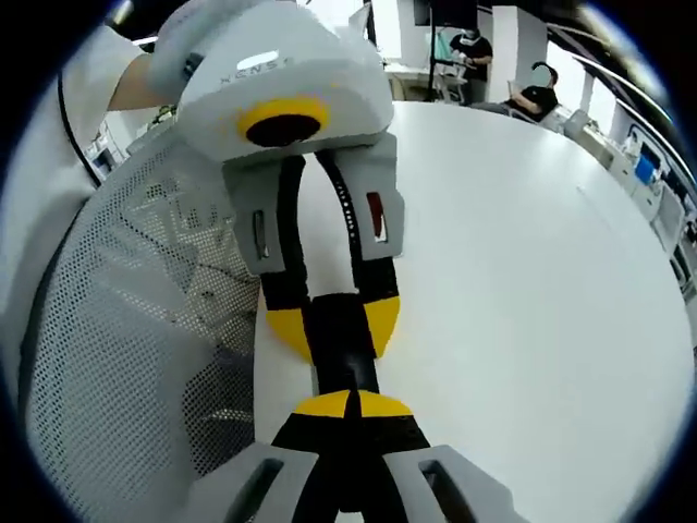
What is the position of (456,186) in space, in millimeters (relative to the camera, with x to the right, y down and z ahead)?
(136, -121, 255)

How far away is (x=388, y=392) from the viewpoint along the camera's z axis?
14.0 cm

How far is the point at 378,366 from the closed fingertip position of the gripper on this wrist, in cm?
2.4

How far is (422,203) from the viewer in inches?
9.42

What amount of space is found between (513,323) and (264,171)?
0.681ft

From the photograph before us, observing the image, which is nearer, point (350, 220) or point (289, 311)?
point (350, 220)

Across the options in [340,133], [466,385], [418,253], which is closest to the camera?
[340,133]

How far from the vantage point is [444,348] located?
0.15 meters

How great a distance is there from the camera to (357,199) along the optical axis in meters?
0.11

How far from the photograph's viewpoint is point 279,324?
5.59 inches

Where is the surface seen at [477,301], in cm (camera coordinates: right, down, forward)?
(10.5, 1.7, 17.0)

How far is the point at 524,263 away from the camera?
0.607 ft

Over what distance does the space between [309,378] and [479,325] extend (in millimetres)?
134

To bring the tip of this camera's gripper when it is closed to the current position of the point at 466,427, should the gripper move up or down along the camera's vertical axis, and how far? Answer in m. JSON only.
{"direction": "down", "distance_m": 0.044}

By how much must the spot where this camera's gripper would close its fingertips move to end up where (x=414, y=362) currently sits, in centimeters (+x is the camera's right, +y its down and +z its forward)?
(3.3, 0.1, 2.2)

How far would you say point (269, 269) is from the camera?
128mm

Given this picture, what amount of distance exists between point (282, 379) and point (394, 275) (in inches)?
4.19

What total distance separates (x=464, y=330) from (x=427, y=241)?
3.61 inches

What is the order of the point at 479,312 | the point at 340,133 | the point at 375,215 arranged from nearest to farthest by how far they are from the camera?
the point at 340,133 < the point at 375,215 < the point at 479,312

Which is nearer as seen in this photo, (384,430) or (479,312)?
(384,430)

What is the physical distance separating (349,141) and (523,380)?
7.75 inches

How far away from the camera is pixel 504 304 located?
0.541ft

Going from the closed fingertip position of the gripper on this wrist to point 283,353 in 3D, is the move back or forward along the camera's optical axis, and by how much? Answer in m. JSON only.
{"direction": "forward", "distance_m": 0.033}

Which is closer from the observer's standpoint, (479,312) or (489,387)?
(489,387)

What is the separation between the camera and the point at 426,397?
0.443ft

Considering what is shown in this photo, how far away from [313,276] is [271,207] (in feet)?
0.30

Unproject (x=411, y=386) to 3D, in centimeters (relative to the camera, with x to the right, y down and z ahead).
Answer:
(4.1, 7.1, 14.0)
